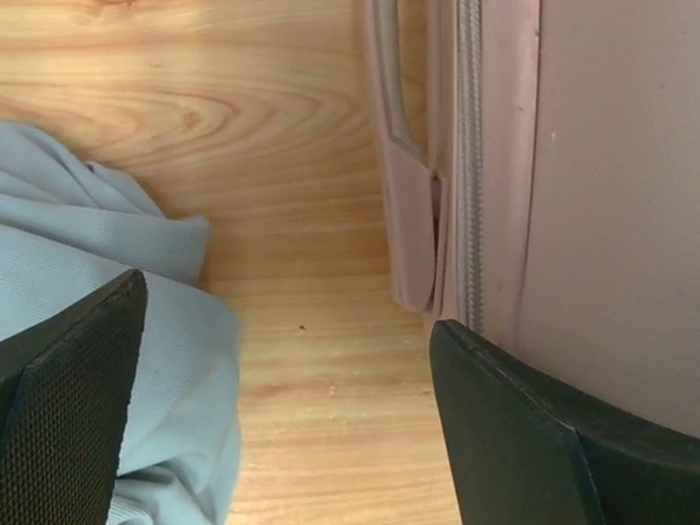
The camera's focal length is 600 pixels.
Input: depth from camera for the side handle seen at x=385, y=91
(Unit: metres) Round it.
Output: roughly 0.26 m
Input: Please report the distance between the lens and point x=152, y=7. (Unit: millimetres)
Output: roughly 248 mm
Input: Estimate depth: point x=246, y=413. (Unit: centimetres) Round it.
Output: roughly 26 cm
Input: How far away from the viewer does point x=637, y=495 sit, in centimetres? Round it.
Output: roughly 7 cm
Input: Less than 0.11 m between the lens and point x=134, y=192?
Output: no
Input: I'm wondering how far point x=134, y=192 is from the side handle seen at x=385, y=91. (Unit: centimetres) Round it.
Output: roughly 11 cm
